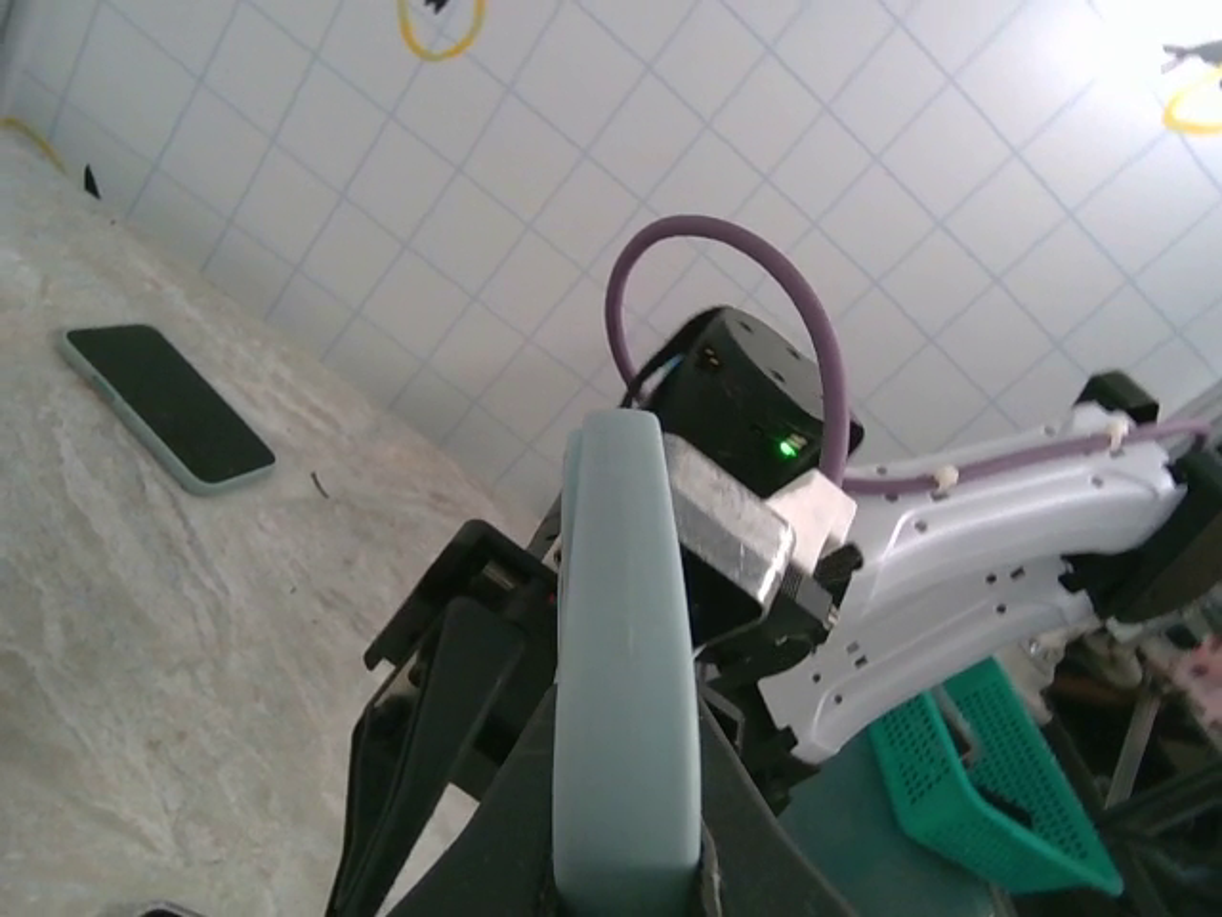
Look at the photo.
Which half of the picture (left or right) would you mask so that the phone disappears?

left

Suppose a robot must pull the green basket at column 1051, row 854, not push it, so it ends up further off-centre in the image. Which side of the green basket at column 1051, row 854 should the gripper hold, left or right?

right

